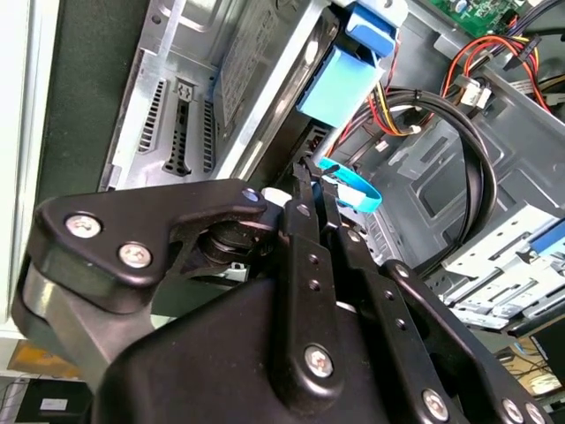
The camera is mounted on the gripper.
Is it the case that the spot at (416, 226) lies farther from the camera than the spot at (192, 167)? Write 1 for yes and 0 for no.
1
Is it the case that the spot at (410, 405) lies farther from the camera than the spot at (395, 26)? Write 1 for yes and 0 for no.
0
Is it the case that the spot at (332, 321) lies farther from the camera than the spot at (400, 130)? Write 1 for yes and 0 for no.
0
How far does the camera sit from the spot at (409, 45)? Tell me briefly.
Approximately 27.8 cm.
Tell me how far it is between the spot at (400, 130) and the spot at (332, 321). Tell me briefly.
roughly 19.8 cm
